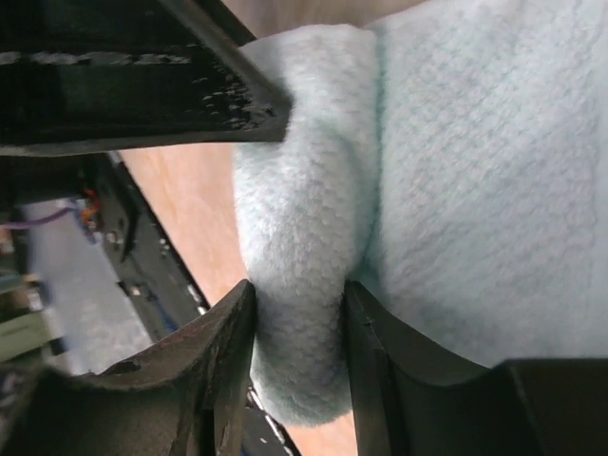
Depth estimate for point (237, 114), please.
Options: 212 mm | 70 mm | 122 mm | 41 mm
122 mm
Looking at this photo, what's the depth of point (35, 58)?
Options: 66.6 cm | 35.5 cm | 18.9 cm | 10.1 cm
10.1 cm
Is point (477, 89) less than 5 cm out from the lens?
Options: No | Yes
No
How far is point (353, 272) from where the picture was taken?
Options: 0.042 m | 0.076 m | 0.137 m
0.137 m
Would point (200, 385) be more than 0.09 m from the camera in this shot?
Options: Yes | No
No
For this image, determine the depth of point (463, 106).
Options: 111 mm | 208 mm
111 mm
